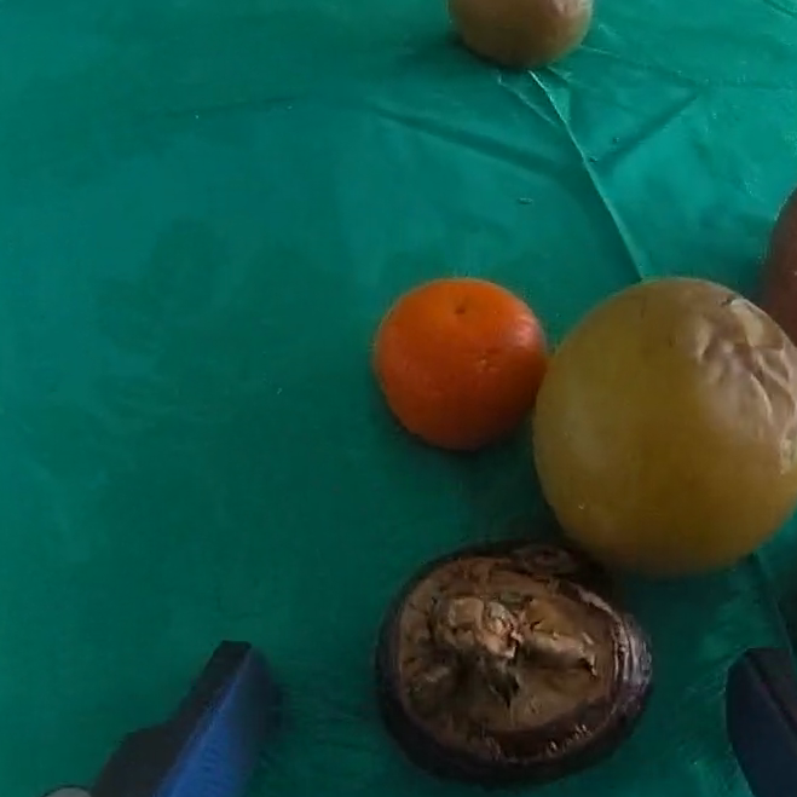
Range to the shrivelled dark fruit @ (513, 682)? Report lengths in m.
0.101
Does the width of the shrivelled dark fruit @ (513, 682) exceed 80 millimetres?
no
